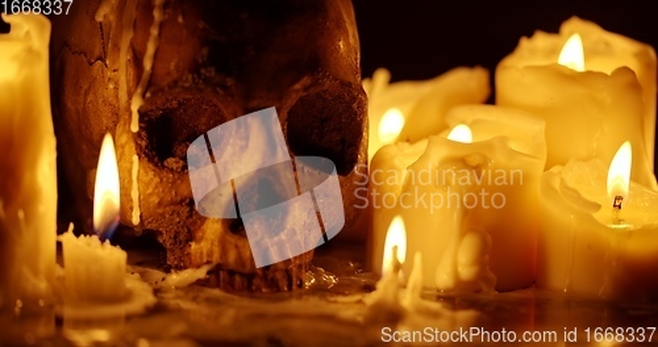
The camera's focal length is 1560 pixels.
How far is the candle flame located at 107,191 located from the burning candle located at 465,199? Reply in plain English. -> Roughly 0.151 m in a straight line.
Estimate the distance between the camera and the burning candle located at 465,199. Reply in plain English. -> The camera is 0.662 m from the burning candle located at 465,199.
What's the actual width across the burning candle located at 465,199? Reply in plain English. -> Best guess: 0.076 m.
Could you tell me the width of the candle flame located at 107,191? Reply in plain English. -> I'd estimate 0.010 m.
